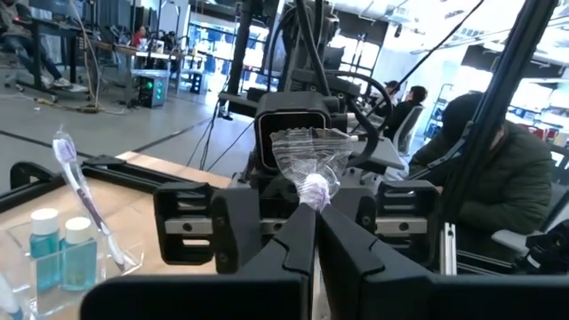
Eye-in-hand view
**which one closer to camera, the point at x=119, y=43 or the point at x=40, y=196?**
the point at x=40, y=196

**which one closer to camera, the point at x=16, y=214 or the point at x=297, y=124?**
the point at x=297, y=124

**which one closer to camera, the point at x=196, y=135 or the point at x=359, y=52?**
the point at x=196, y=135

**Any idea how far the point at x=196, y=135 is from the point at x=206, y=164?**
3.0 feet

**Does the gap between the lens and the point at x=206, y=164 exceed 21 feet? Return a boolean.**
false

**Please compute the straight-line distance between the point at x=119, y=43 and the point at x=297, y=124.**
16.8 feet

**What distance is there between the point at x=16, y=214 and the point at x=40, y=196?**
0.2 feet

